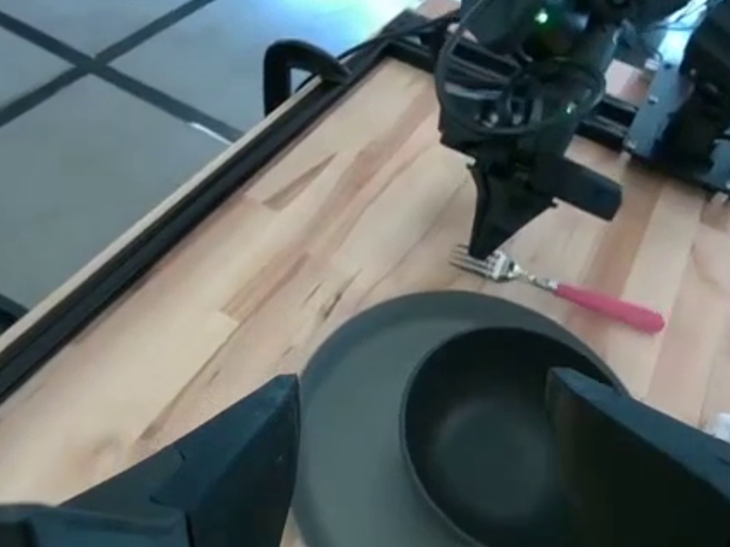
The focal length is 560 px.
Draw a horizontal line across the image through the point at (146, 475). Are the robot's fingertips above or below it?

above

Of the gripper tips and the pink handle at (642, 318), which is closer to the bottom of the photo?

the gripper tips

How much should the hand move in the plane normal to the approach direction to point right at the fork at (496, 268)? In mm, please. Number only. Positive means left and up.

(-103, -91)

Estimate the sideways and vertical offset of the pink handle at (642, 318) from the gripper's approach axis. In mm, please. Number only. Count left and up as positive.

(-230, -128)

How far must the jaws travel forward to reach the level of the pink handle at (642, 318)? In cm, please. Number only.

36.2

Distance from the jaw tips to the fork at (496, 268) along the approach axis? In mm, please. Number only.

391

